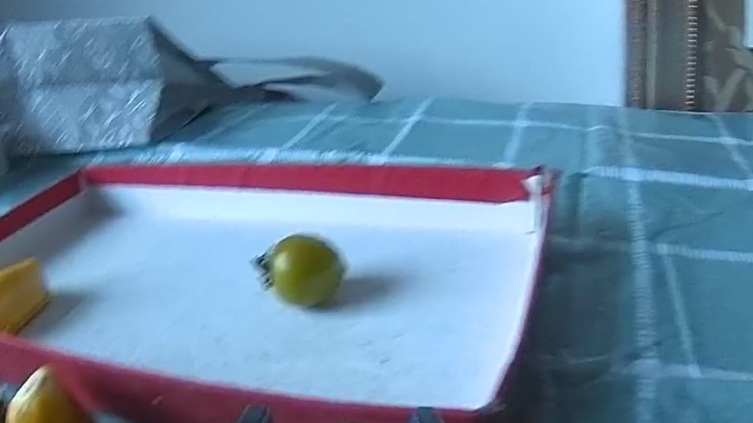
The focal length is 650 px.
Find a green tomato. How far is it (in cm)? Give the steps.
Pixel: (302, 269)
Edges: (279, 241), (327, 301)
Size in the image = sqrt((327 - 279)^2 + (301 - 241)^2) = 77 px
Physical size ≈ 3.5 cm
Distance from the camera = focal length * physical size / size in the image = 650 * 3.5 / 77 = 29.5 cm
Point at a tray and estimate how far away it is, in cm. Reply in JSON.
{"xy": [163, 331], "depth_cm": 29.7}
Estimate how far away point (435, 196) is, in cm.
35.3
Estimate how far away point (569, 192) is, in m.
0.388
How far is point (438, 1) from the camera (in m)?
0.711
